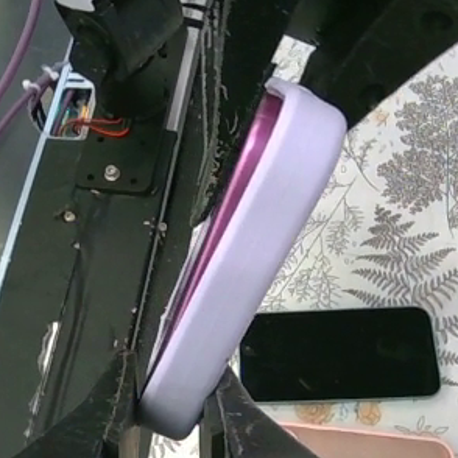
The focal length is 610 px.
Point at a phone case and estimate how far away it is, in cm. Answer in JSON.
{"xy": [285, 165], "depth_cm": 10.8}
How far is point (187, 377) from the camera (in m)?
0.119
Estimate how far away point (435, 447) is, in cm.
42.7
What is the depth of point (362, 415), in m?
0.448
